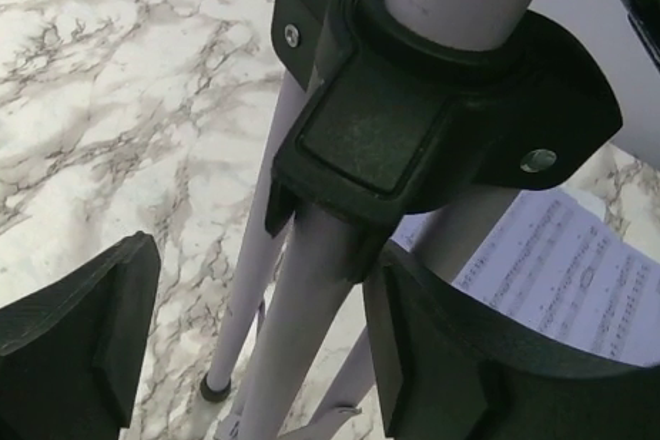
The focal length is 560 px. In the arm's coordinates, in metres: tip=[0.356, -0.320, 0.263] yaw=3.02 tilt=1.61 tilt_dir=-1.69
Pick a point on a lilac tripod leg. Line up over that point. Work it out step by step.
Lilac tripod leg: at (215, 379)
Where the gripper would land: (257, 251)
Error right in the image ≈ 0.011 m, after correcting for the viewing angle (in raw pixels, the point is left of the landing spot)
Error up in the image ≈ 0.051 m, after correcting for the viewing angle (in raw pixels, the point is below the landing spot)
Image right, in the arm's axes = (cos(yaw), sin(yaw)) = (cos(3.02), sin(3.02)) = (-0.993, 0.121)
Image up, in the arm's axes = (-sin(yaw), cos(yaw)) = (-0.121, -0.993)
Move = error right × image right + error up × image up = 0.011 × (-0.993, 0.121) + 0.051 × (-0.121, -0.993) = (-0.017, -0.049) m
Goal = tip + move = (0.356, -0.320) + (-0.017, -0.049) = (0.339, -0.369) m
Length of the move = √((-0.017)² + (-0.049)²) = 0.052 m
Lined up before moving (within 0.02 m)? 0.052 ≥ 0.02, so no
